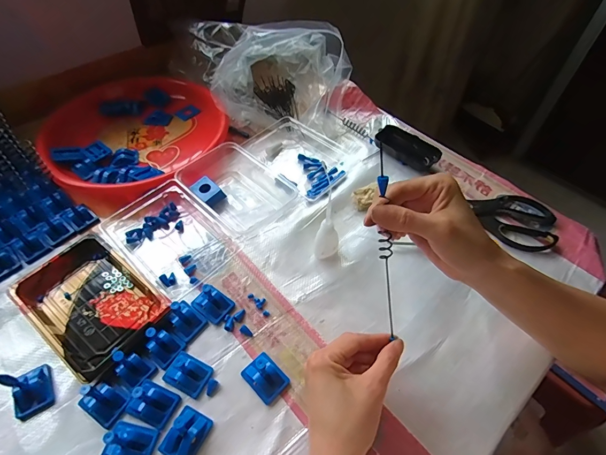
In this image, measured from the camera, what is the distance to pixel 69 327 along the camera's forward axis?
15.78 inches

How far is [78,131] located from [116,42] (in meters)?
0.20

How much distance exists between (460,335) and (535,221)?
0.23 meters

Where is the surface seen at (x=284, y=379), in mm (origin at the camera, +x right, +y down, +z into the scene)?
(-19, 161, 367)

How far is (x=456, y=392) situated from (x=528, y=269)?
15.0 cm

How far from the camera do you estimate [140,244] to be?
1.596 ft

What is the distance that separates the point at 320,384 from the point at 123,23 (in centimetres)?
72.8

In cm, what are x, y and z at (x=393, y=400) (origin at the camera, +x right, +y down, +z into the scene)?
(9.4, 17.8, 35.9)

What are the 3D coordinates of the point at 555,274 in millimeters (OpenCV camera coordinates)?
(337, 62, 462)

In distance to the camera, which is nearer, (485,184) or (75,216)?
(75,216)

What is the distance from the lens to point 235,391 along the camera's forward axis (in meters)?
0.36

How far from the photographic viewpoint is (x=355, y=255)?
1.549 feet

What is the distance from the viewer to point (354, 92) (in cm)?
68.5

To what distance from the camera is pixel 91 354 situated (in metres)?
0.38

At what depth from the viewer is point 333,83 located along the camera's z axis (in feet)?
2.07

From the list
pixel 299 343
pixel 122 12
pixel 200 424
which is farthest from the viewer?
pixel 122 12

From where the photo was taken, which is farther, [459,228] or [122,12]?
[122,12]

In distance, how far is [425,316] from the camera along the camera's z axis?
16.35 inches

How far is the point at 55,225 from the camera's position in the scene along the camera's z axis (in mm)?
487

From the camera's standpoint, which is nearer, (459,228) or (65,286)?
(459,228)

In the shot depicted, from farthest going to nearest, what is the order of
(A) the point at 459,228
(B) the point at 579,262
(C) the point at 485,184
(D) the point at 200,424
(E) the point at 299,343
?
1. (C) the point at 485,184
2. (B) the point at 579,262
3. (E) the point at 299,343
4. (D) the point at 200,424
5. (A) the point at 459,228

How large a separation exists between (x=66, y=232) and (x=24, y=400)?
0.22 m

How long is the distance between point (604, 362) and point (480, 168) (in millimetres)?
330
